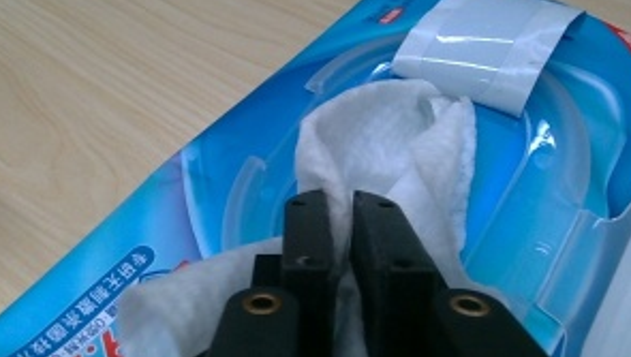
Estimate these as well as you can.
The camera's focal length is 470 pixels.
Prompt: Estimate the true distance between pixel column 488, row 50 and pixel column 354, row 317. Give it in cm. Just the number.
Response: 9.5

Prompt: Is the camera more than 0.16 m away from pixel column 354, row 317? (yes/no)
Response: No.

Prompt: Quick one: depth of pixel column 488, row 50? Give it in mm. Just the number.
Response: 142

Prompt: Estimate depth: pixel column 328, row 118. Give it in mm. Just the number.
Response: 115

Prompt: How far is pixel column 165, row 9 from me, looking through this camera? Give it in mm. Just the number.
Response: 288

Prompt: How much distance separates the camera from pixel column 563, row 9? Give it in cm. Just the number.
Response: 15.2

